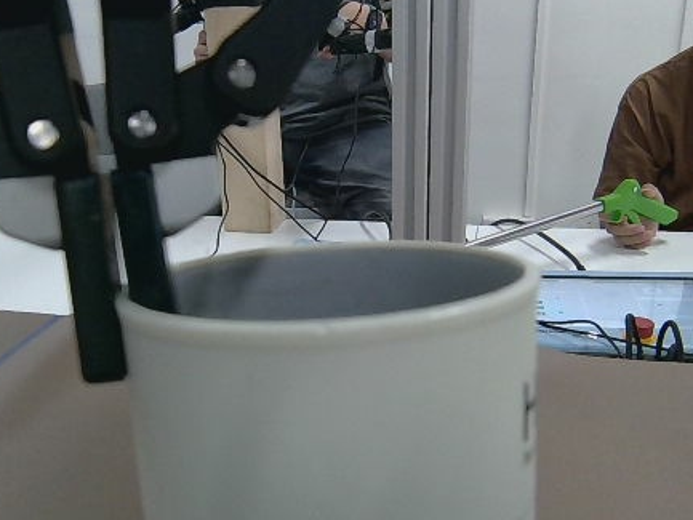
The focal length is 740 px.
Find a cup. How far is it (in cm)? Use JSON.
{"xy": [332, 396], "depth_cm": 13.2}
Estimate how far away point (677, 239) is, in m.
1.231
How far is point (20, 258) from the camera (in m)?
1.301
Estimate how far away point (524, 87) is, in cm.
239.8
